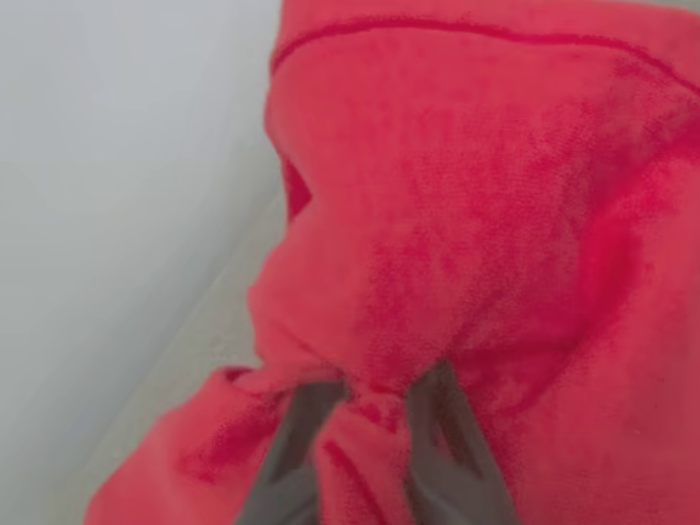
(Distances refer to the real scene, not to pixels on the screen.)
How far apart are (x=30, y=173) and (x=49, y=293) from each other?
0.304ft

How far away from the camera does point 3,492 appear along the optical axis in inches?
21.73

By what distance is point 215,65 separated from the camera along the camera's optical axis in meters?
0.571

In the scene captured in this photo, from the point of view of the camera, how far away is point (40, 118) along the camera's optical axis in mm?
475

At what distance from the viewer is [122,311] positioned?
585 millimetres

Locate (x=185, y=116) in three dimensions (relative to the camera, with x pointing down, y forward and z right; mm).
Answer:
(-113, 567, -125)

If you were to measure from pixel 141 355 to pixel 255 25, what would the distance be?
0.291 m

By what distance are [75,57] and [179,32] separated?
86 mm

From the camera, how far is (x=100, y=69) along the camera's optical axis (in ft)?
1.632

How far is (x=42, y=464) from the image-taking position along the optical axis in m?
0.573

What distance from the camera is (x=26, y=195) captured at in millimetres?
487

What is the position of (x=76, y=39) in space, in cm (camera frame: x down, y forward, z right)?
(-14.3, 47.5, -17.3)

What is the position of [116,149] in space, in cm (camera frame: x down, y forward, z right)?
(-8.1, 52.9, -16.6)

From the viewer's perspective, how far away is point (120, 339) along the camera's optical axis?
593 mm

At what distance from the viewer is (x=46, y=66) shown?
0.466 meters
